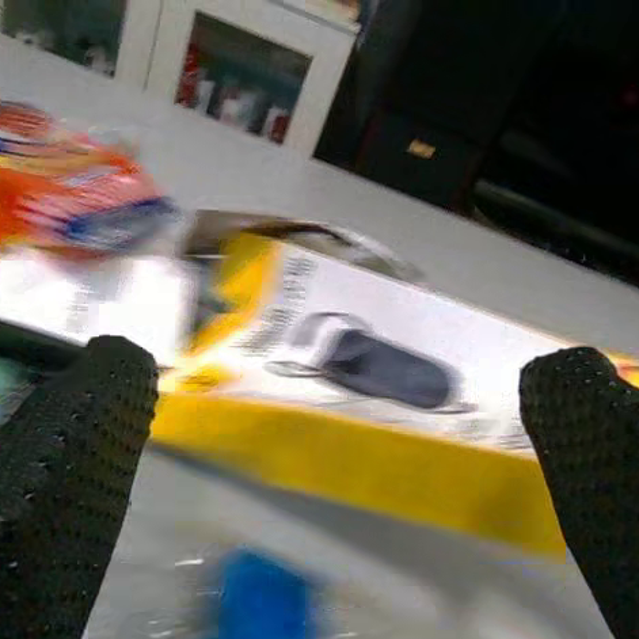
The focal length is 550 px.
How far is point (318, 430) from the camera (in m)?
0.170
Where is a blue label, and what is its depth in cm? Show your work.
Pixel: (257, 603)
Edge pixels: (219, 601), (315, 601)
Apparent size = 315 - 219 = 96 px
Actual size ~ 2.2 cm
Distance = focal length * actual size / apparent size = 550 * 2.2 / 96 = 12.6 cm
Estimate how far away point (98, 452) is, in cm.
7.4
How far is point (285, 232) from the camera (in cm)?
25.8
